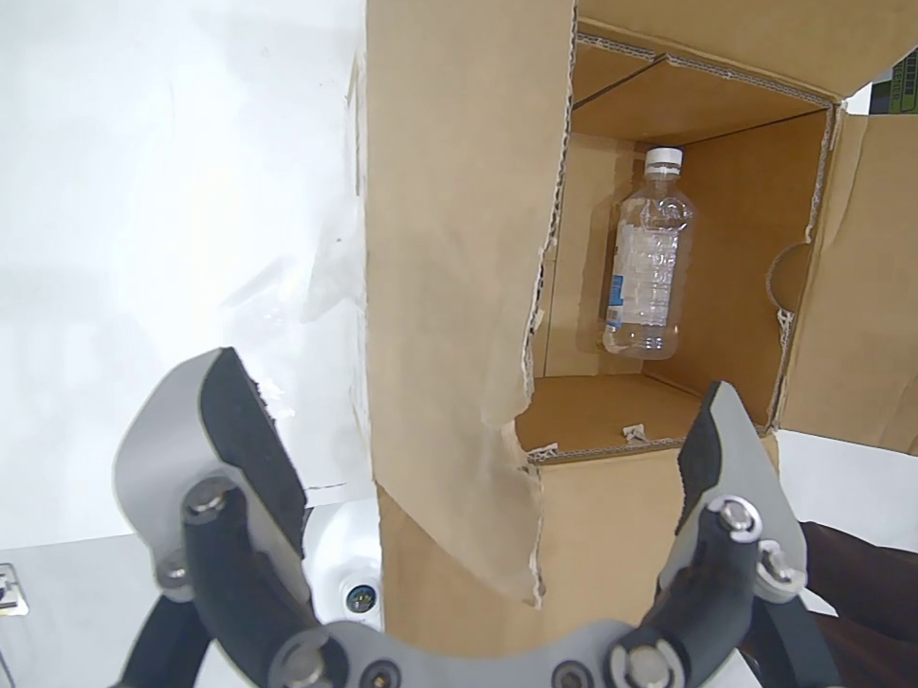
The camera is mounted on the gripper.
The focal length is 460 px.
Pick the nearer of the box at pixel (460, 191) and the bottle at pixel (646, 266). the box
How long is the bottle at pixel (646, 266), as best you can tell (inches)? 7.4 inches
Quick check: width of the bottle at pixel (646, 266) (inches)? 2.8 inches
